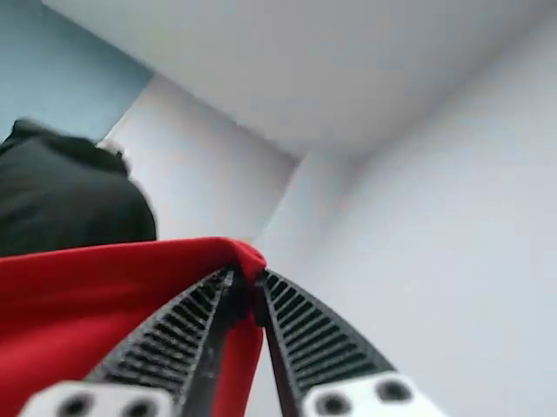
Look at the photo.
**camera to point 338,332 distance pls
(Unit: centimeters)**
Point 338,332 sits about 9.4 cm away.

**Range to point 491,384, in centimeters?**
It's about 44.9 cm away.

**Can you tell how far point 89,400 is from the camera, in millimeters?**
I'd say 71 mm.

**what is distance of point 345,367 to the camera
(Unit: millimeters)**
It's about 84 mm away.

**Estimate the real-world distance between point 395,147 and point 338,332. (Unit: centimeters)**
My estimate is 107.1 cm.

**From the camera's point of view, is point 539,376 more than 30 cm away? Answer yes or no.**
yes

